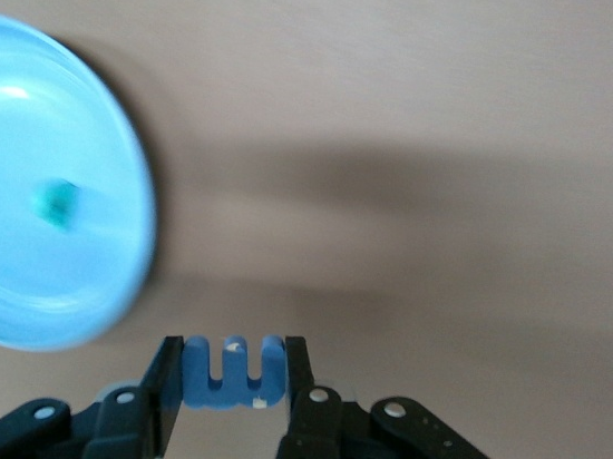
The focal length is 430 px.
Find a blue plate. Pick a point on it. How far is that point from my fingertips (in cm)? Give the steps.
Where the fingertips would meet: pixel (232, 359), depth ≈ 16.4 cm
Blue plate: pixel (29, 220), depth ≈ 27.2 cm
Forward = object depth − fingertip depth = 27.2 − 16.4 = 10.8 cm
Right of the fingertips ≈ -13.5 cm
Down from the fingertips ≈ -4.7 cm
Distance = √(forward² + right² + down²) = √(10.8² + (-13.5)² + (-4.7)²) = 17.9 cm
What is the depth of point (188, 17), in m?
0.224
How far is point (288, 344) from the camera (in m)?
0.151
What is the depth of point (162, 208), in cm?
25.2
